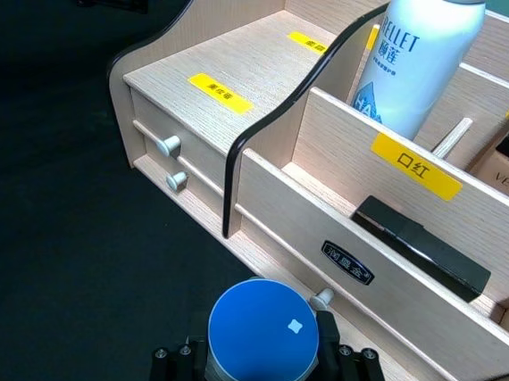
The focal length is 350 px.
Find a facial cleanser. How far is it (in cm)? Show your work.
Location: (417, 62)
Edges: (377, 35), (453, 73)
Size in the image = sqrt((453 - 377)^2 + (73 - 35)^2) = 85 px
Physical size ≈ 4.2 cm
Depth = focal length * physical size / size in the image = 350 * 4.2 / 85 = 17.3 cm
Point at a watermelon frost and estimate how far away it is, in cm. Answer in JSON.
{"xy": [263, 335], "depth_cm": 15.8}
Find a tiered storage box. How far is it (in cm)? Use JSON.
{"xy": [257, 53], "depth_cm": 26.7}
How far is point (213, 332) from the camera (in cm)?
16.1
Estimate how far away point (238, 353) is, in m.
0.162
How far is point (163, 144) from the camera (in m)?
0.227
